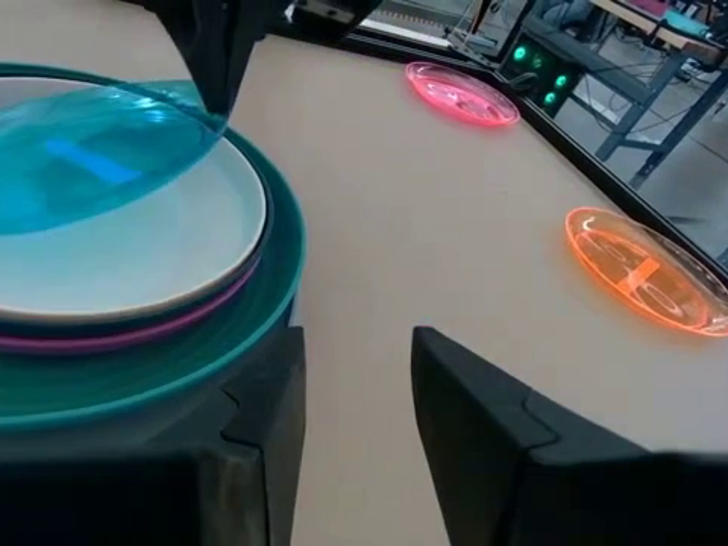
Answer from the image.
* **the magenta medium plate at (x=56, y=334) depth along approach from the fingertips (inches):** 2.6
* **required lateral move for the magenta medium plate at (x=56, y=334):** left
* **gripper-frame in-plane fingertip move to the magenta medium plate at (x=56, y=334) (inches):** 4.2 to the left; 1.1 down
